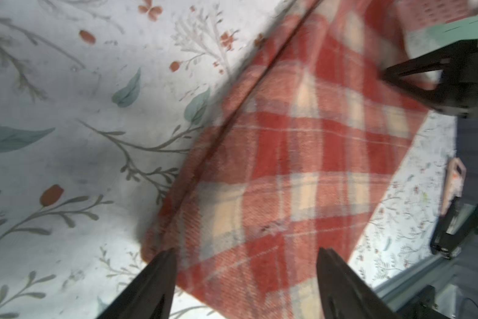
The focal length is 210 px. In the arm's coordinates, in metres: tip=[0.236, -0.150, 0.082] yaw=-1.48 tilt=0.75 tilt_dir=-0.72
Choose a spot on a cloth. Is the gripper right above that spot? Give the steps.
Cloth: at (279, 187)
Going straight down, the gripper lands at: (203, 227)
Offset right in the picture: about 0.069 m
Offset up in the picture: about 0.018 m
Picture right, in the arm's axes = (cos(yaw), sin(yaw)) = (cos(-1.48), sin(-1.48)) = (0.091, -0.996)
Picture up, in the arm's axes = (-sin(yaw), cos(yaw)) = (0.996, 0.091)
Move = offset right * picture right + offset up * picture up = 0.069 * (0.091, -0.996) + 0.018 * (0.996, 0.091) = (0.024, -0.067) m
Goal = tip + move = (0.236, -0.150) + (0.024, -0.067) = (0.260, -0.217) m
Length of the move = sqrt(0.024^2 + (-0.067)^2) = 0.071 m
Lined up (within 0.02 m)? 0.071 >= 0.02, so no
